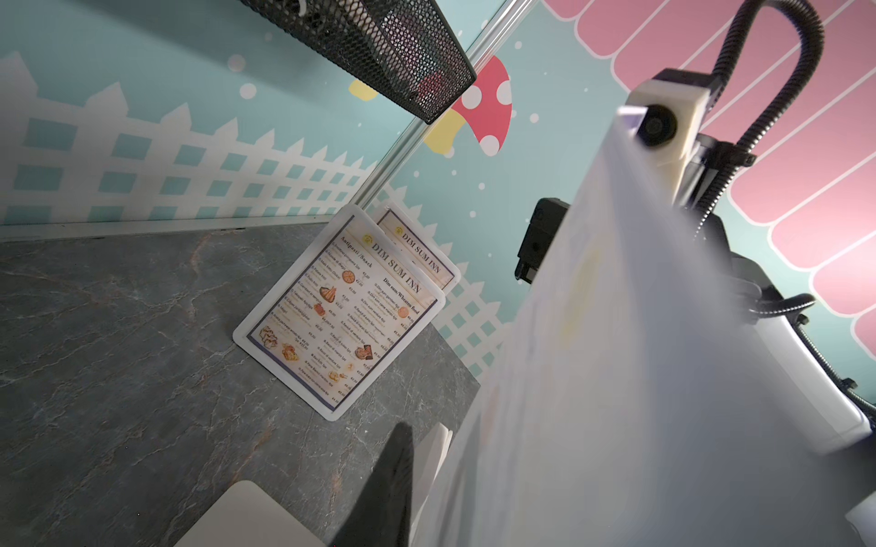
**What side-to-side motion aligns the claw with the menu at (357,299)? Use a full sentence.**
Measured left/right from the fingertips, the menu at (357,299) sits 10.6 cm to the left.

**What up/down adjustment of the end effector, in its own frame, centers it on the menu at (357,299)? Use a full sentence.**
The gripper's vertical error to the menu at (357,299), expressed in its own frame, is 12.0 cm down.

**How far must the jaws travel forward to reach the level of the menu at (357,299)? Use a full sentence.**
In the pointing direction, the distance still to close between the jaws and the menu at (357,299) is 26.2 cm.

